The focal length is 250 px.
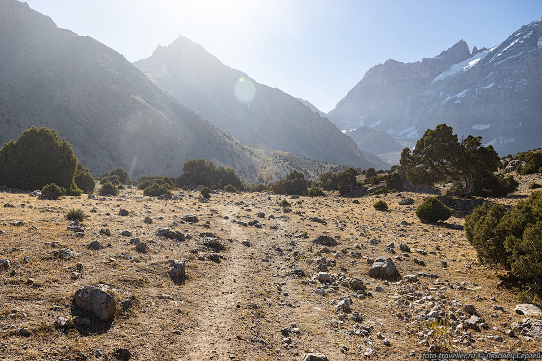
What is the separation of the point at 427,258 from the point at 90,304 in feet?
41.6

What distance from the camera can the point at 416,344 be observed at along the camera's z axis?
5.67m

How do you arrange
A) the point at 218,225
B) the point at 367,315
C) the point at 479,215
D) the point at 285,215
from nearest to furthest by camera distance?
the point at 367,315 < the point at 479,215 < the point at 218,225 < the point at 285,215

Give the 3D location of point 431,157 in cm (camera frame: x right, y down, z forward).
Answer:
(1801, -264, 2803)

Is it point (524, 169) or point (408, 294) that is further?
point (524, 169)

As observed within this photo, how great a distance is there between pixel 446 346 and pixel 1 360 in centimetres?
832

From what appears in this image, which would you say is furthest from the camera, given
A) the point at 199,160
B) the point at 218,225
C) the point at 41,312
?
the point at 199,160

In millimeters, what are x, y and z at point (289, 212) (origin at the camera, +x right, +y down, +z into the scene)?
(1908, 3316, 25906)

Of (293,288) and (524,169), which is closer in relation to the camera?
(293,288)

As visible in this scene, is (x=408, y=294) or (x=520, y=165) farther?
(x=520, y=165)

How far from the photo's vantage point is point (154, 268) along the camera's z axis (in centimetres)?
866

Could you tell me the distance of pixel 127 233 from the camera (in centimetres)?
1106

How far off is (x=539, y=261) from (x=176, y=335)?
937 cm

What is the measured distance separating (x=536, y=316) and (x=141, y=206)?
2177cm

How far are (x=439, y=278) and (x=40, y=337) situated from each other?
453 inches

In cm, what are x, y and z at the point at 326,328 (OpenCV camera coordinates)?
(146, 386, 652)

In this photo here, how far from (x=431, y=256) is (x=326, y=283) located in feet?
19.7

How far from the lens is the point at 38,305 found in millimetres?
5484

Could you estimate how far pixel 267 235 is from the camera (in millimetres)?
16297

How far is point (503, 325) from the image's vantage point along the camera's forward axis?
5.98 metres

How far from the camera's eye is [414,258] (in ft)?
36.6

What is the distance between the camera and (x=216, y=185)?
5294 cm

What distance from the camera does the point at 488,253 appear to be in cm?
857
